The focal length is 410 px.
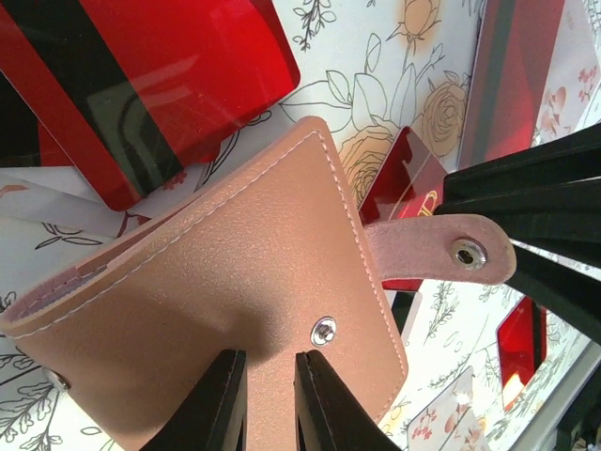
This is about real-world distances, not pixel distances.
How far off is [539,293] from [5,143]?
14.2cm

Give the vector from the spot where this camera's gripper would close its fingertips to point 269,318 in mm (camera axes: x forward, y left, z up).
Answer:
(2, 1, 12)

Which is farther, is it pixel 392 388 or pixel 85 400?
pixel 392 388

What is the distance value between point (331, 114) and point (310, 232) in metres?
0.037

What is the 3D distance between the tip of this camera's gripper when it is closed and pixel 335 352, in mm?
27

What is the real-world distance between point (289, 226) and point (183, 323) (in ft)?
0.104

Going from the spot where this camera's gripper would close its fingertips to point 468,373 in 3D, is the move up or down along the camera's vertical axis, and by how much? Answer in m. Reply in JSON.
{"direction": "down", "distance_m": 0.044}

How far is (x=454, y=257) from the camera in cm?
11.3

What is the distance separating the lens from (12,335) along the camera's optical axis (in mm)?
68

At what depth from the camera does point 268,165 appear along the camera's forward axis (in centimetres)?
8.7

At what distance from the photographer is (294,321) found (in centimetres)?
10.3

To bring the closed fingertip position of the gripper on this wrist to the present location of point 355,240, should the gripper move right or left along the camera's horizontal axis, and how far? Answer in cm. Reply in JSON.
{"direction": "right", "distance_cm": 2.1}

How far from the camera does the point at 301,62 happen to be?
0.104 metres

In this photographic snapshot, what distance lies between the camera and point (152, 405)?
0.084 metres

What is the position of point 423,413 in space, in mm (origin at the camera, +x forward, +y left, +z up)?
(203, -59, -91)

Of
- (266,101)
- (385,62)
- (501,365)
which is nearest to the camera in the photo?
(266,101)

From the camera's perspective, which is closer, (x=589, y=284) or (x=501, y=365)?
(x=589, y=284)

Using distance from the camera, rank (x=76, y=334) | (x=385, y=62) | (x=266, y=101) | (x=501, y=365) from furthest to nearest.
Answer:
(x=501, y=365), (x=385, y=62), (x=266, y=101), (x=76, y=334)

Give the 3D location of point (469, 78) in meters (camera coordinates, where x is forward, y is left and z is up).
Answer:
(0.152, -0.061, 0.053)

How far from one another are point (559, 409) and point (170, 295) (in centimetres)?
38.8

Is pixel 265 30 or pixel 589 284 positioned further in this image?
pixel 589 284

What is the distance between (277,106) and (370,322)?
0.068 meters

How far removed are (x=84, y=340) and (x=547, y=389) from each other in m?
0.354

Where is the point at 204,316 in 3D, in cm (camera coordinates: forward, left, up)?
(8.6, 2.1, -1.9)

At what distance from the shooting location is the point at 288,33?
0.326 feet

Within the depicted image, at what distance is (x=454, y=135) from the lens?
0.155 meters

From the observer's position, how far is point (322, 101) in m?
0.112
